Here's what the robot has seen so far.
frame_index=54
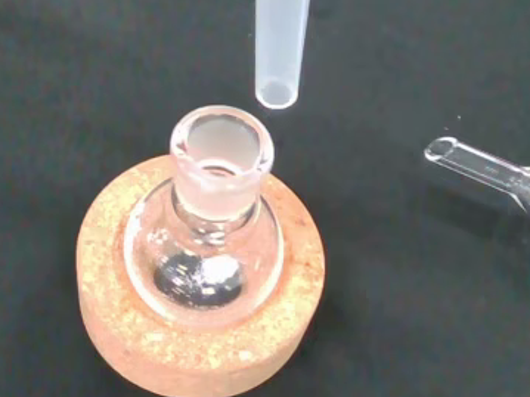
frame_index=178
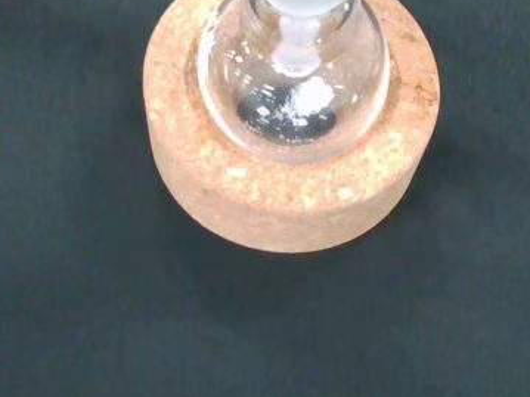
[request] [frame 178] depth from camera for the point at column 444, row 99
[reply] 276 millimeters
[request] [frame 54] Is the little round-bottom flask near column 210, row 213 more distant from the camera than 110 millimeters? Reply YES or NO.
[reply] YES
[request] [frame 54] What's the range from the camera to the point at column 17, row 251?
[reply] 311 millimeters
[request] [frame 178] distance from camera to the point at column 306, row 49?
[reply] 216 millimeters
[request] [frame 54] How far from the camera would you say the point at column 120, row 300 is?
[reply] 277 millimeters
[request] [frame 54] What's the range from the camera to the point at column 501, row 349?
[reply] 320 millimeters
